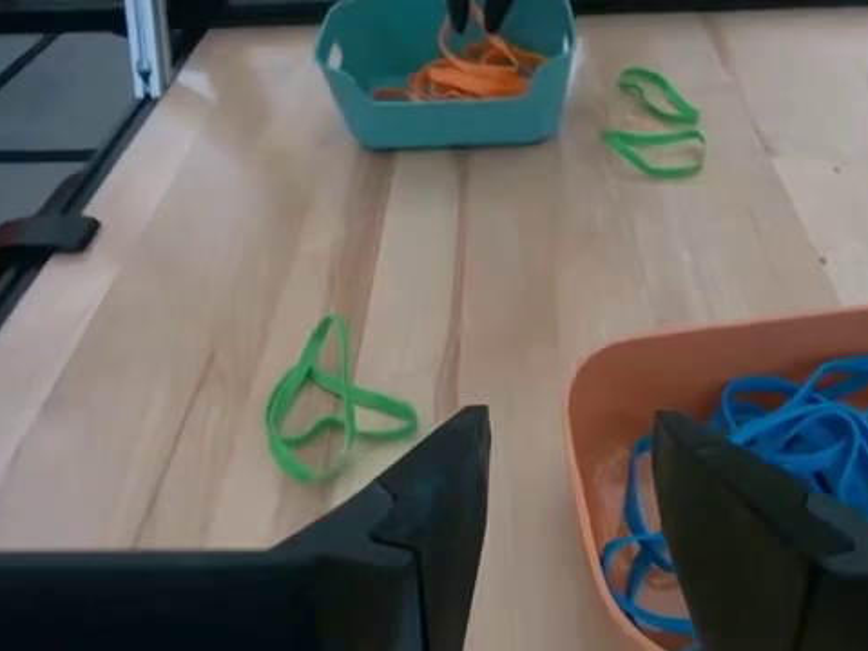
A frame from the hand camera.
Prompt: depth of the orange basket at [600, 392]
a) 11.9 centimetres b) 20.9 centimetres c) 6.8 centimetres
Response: b

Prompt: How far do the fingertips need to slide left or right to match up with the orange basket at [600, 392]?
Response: right by 1.7 centimetres

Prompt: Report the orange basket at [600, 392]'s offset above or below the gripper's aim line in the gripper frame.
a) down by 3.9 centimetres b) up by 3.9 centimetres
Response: a

